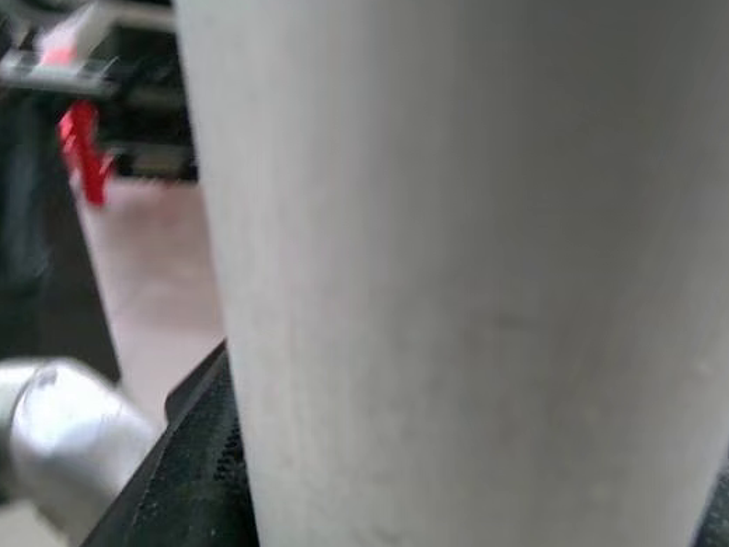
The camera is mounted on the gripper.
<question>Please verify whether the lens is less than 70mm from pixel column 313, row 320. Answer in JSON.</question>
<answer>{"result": true}</answer>
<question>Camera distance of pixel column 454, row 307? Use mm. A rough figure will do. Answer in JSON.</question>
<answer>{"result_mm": 48}</answer>
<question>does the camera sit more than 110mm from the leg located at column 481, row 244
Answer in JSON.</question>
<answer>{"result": false}</answer>
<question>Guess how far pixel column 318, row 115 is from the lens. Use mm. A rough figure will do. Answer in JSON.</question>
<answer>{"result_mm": 45}</answer>
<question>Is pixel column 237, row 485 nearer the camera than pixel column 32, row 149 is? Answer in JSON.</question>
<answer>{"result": true}</answer>
